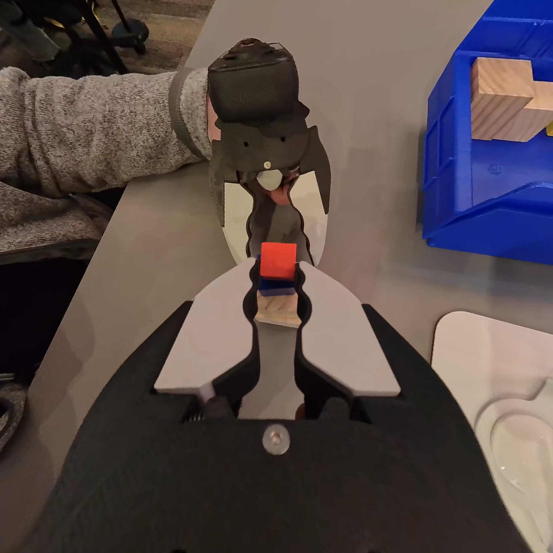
**Question:** Under 0.19 metres from the camera, the spot at pixel (361, 343)? (yes/no)
**Answer:** yes

**Question:** The spot at pixel (173, 525) is how far from the camera? Use meters. A rough figure will do.
**Answer:** 0.04 metres

**Question:** From this vantage point, how far off is the spot at pixel (380, 14)? Use meters. A rough figure will do.
**Answer:** 0.38 metres

**Question:** How far does the camera sit from the spot at pixel (416, 101)? Use meters. A rough figure will do.
**Answer:** 0.33 metres

**Question:** How far off is the spot at pixel (150, 4) from whoever took this picture? Use meters. A rough figure will do.
**Answer:** 1.68 metres

**Question:** Of the spot at pixel (263, 35) and the spot at pixel (36, 226), which lies nearer to the camera?
**Answer:** the spot at pixel (36, 226)

